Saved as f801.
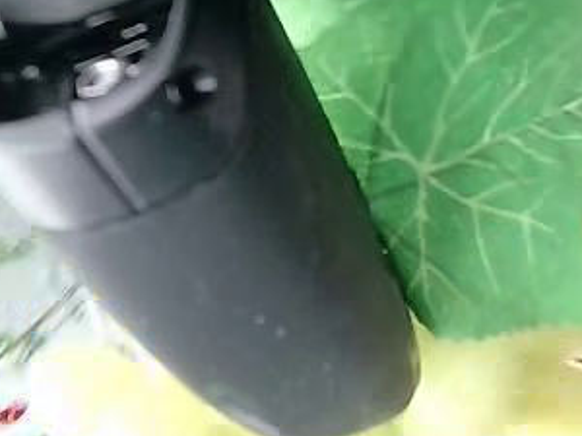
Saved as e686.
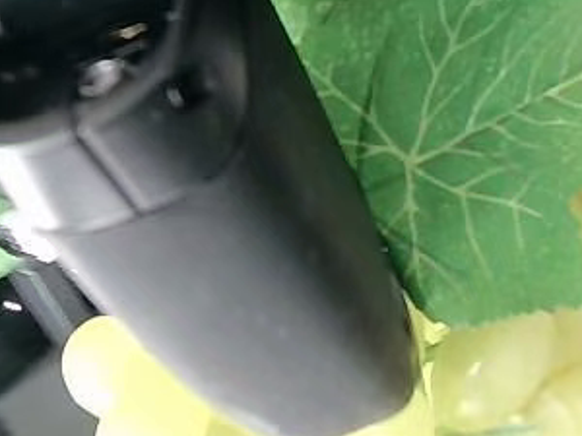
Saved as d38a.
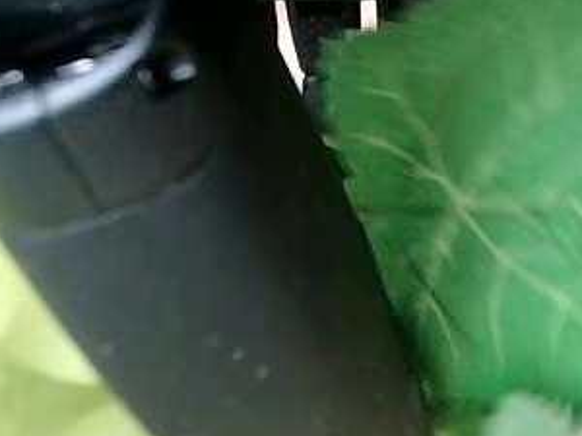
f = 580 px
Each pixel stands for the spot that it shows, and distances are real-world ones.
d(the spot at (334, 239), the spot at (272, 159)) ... 1.3 cm
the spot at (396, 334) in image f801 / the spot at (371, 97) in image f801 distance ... 3.2 cm
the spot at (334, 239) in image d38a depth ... 6.4 cm
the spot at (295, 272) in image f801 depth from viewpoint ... 6.3 cm
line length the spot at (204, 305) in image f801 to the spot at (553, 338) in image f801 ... 6.6 cm
